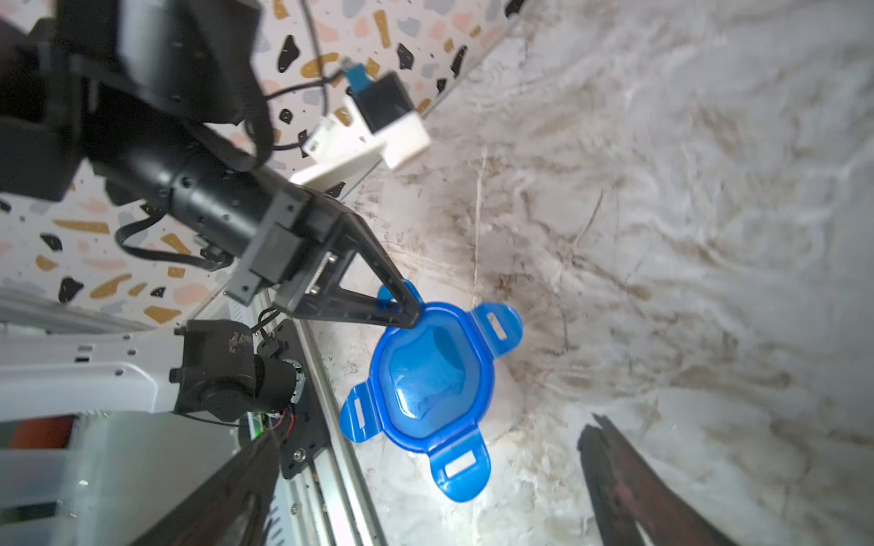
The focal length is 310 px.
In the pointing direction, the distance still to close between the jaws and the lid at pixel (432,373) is 8 centimeters.
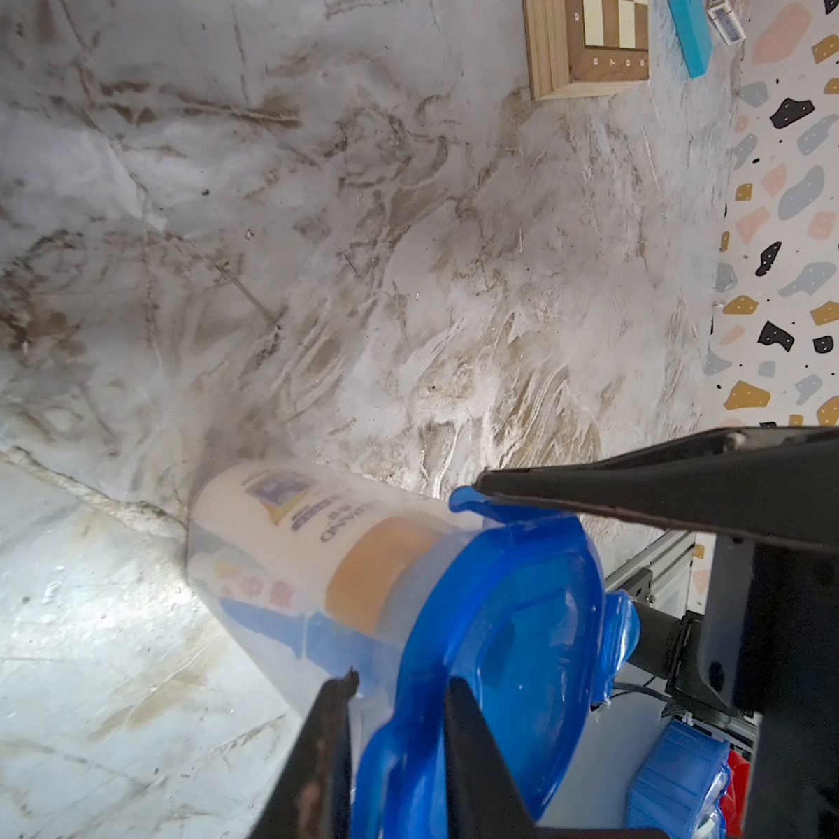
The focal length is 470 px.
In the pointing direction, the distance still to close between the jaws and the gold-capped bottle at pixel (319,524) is 5 centimeters.
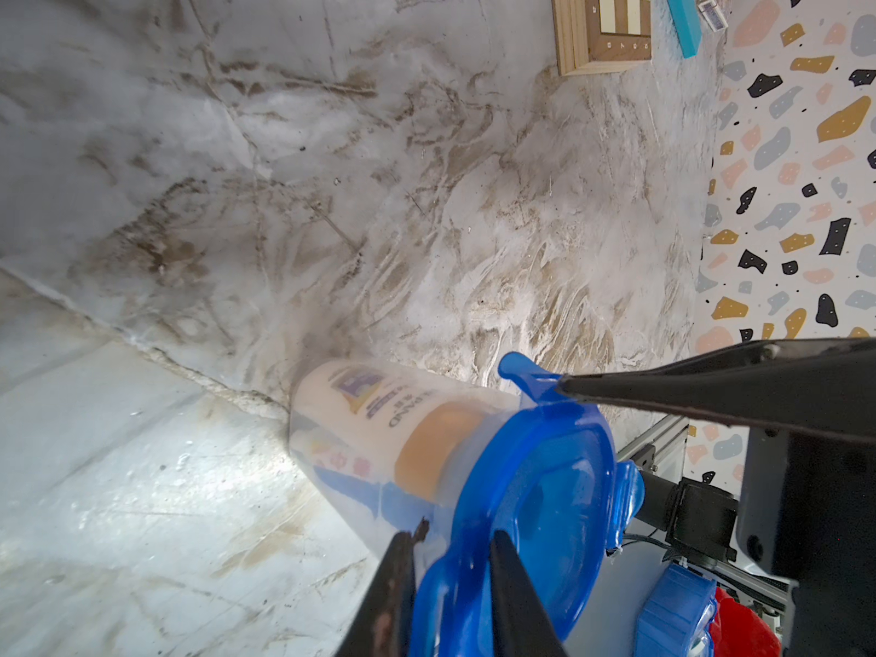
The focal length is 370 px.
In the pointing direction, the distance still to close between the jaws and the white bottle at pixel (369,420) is 5 centimeters.
